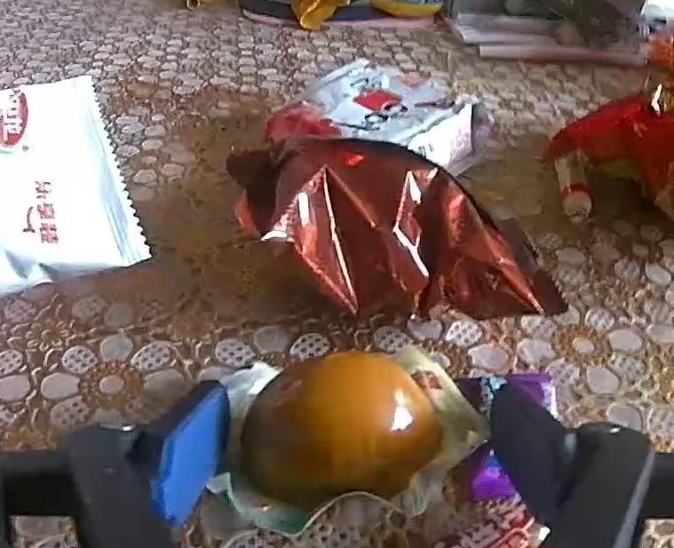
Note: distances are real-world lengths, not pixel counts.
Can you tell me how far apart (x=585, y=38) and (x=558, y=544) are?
41.7cm

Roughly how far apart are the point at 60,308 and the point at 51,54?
267 millimetres

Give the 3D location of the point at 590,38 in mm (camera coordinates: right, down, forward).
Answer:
(172, -159, 406)

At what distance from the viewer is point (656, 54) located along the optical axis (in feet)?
1.315

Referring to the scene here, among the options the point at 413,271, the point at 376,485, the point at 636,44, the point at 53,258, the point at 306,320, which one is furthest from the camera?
the point at 636,44

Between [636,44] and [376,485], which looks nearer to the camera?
[376,485]

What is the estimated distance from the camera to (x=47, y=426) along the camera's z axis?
16.6cm

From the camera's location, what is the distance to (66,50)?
1.313ft

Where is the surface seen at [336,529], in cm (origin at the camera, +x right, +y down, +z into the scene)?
(-0.1, 5.4, 13.2)

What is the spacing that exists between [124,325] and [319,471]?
10.4 cm

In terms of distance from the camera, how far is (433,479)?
0.128 metres

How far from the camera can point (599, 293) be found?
0.217 m

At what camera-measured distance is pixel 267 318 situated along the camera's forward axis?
0.668 ft

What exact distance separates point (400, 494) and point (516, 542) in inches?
1.07

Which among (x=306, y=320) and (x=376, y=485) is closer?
(x=376, y=485)

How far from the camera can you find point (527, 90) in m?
0.361

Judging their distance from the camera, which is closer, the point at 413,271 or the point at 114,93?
the point at 413,271

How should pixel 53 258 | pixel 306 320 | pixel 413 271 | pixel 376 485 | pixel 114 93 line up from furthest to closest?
pixel 114 93, pixel 306 320, pixel 413 271, pixel 53 258, pixel 376 485

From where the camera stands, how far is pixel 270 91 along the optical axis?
0.342 m

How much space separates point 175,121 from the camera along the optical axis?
313 millimetres

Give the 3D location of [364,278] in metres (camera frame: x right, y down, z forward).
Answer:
(0.007, 0.001, 0.181)

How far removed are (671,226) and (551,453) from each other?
19.8 cm

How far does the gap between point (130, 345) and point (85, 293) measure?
31 mm
